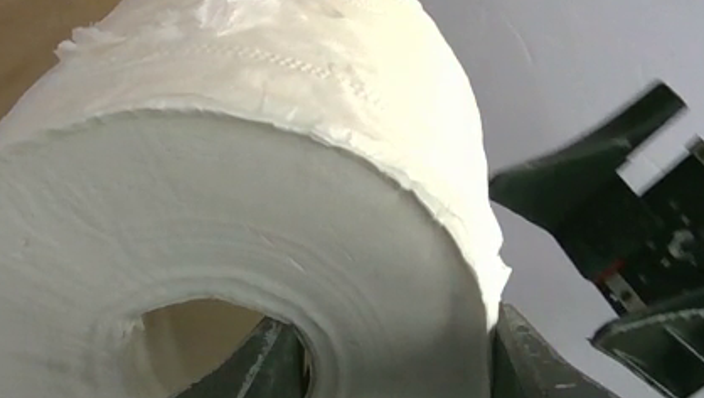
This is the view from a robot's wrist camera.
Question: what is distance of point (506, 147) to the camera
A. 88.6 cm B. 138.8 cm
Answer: A. 88.6 cm

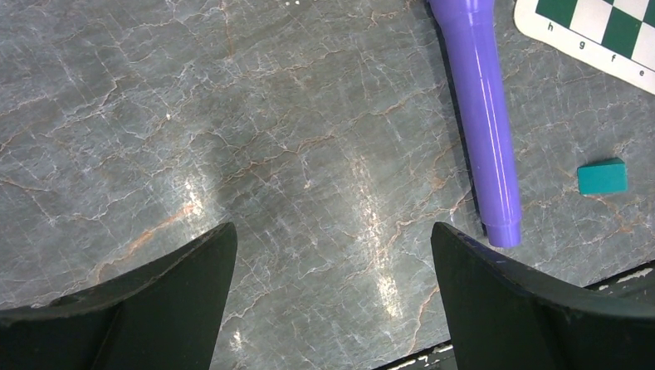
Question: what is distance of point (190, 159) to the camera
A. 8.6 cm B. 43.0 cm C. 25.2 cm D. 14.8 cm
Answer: C. 25.2 cm

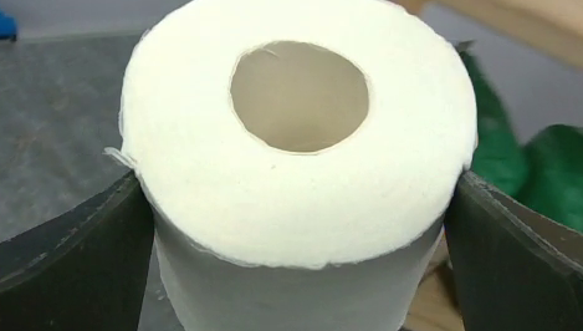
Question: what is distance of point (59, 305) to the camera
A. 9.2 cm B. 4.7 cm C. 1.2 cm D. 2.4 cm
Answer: A. 9.2 cm

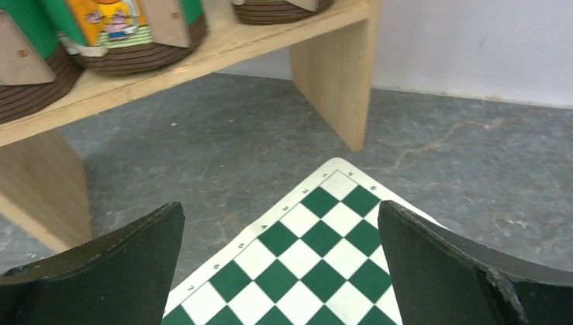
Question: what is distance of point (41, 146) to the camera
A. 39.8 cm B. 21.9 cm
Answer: A. 39.8 cm

